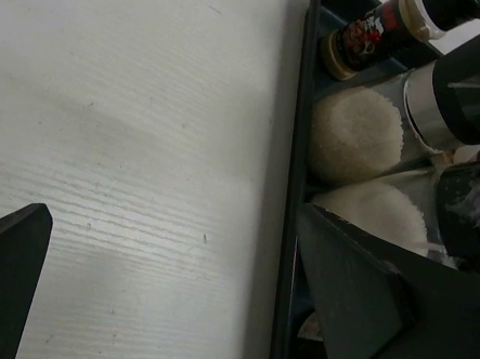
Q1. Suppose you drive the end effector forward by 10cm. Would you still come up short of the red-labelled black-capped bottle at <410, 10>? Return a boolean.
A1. True

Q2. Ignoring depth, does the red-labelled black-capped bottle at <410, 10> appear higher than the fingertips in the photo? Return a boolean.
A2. True.

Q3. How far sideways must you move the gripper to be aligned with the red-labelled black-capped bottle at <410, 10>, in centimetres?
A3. Roughly 14.7cm to the right.

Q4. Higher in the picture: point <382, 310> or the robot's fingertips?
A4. In the picture, the robot's fingertips appear higher than point <382, 310>.

